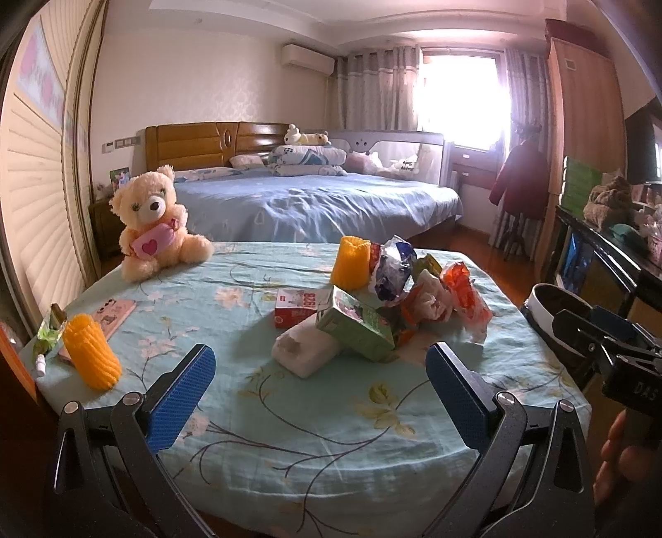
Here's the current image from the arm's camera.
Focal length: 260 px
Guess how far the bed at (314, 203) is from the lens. approximately 77.0 cm
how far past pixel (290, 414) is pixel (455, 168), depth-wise approximately 217.0 cm
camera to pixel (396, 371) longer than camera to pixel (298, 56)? nope
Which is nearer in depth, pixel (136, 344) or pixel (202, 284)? pixel (136, 344)
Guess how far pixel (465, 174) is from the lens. approximately 232.3 cm
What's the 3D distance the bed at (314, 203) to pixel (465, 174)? approximately 240.2 cm
